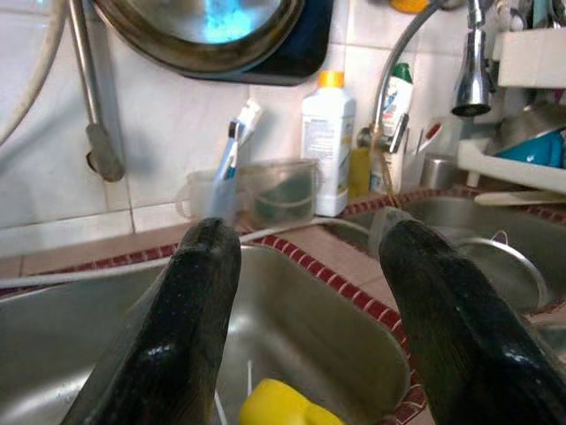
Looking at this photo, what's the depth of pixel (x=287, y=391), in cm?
32 centimeters
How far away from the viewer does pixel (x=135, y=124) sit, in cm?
47 centimeters
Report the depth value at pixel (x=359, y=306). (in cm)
37 centimeters
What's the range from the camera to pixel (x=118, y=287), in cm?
43 centimeters
